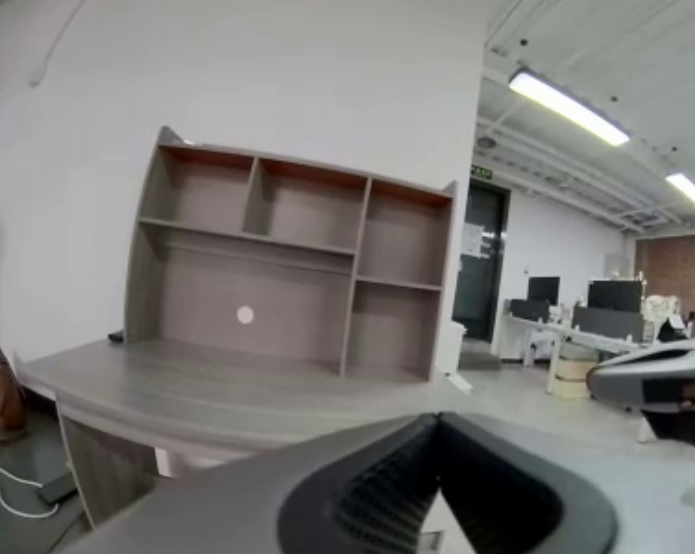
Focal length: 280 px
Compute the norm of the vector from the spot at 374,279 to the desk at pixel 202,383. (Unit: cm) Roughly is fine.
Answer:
47 cm
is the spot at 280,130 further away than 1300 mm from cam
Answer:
no
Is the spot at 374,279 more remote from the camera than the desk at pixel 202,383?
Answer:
yes
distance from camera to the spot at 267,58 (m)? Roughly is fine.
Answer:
0.85 m
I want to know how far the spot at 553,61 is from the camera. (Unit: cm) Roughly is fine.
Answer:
144 cm
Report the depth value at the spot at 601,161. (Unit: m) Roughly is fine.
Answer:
2.30 m
